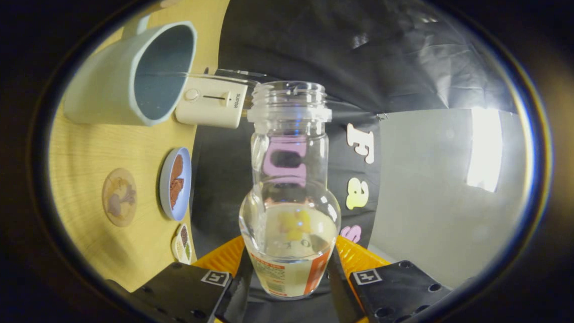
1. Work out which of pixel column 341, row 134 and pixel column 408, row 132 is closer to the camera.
pixel column 341, row 134
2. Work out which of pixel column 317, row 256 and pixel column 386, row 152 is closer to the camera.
pixel column 317, row 256
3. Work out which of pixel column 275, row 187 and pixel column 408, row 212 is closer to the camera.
pixel column 275, row 187
